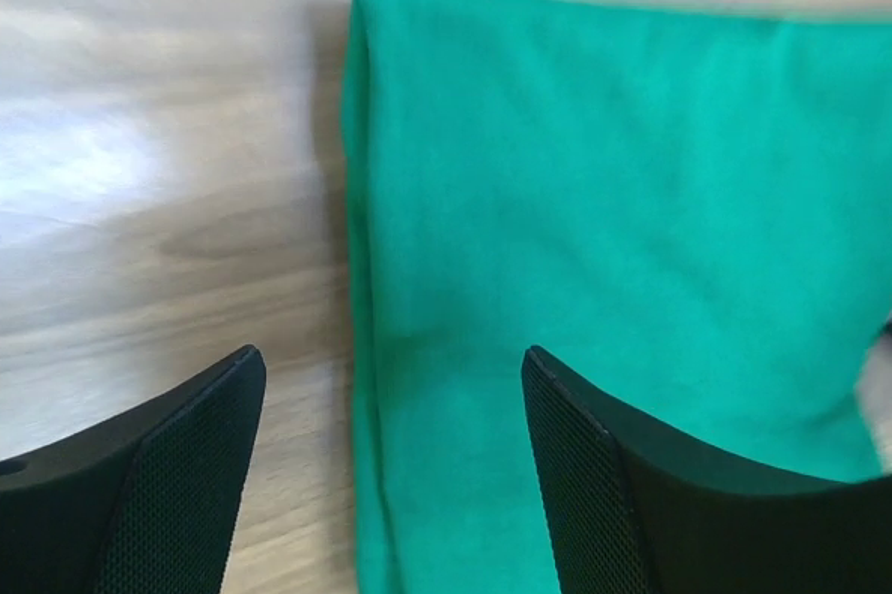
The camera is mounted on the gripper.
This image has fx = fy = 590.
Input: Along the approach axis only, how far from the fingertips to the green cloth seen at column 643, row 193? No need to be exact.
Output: ~7 cm
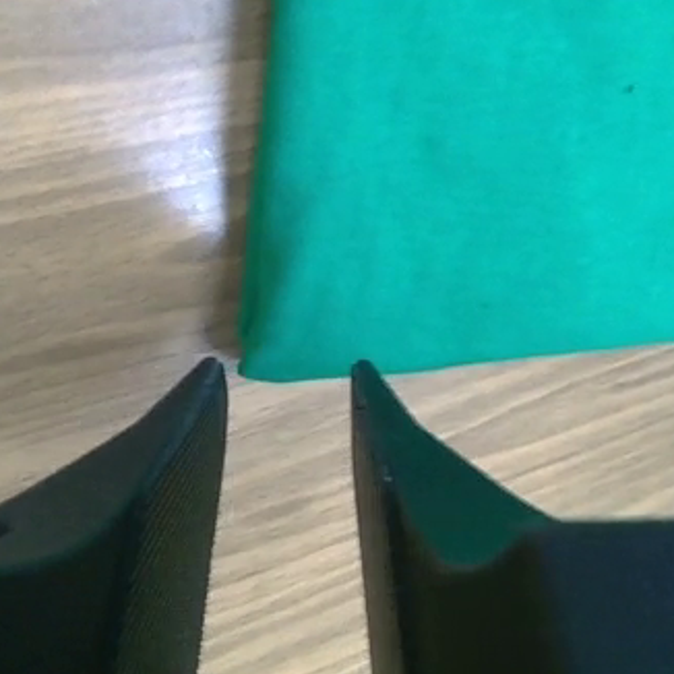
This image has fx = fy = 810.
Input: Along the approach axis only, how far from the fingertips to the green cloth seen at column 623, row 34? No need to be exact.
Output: ~8 cm
